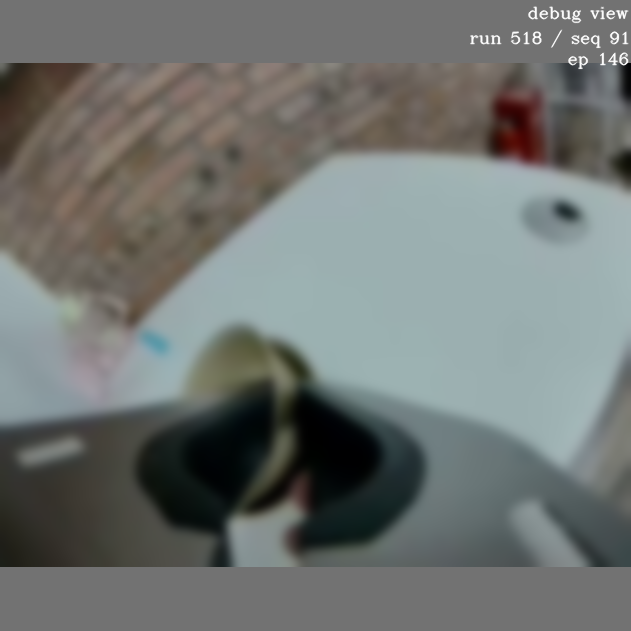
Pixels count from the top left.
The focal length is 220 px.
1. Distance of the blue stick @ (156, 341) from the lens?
About 353 mm.
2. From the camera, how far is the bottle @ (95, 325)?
About 346 mm.
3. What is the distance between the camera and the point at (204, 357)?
About 144 mm.
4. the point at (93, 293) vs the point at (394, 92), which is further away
The point at (394, 92).
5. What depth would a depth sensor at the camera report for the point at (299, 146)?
About 442 mm.
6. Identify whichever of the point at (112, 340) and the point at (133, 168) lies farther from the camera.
The point at (112, 340).
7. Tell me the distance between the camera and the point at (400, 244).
About 221 mm.
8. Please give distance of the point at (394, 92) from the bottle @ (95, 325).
About 1026 mm.
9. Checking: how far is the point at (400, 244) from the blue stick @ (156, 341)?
About 427 mm.
